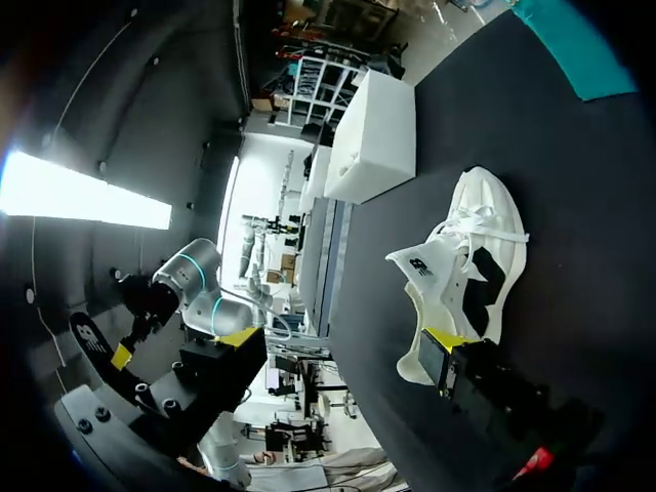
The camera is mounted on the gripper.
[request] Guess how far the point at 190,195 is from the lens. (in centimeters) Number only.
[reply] 372.3
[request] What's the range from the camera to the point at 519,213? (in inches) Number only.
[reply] 8.0
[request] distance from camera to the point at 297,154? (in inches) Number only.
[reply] 174.3
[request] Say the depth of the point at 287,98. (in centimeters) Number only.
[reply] 347.5
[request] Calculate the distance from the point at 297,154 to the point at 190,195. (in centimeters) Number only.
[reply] 261.4
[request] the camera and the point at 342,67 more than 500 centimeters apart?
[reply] No
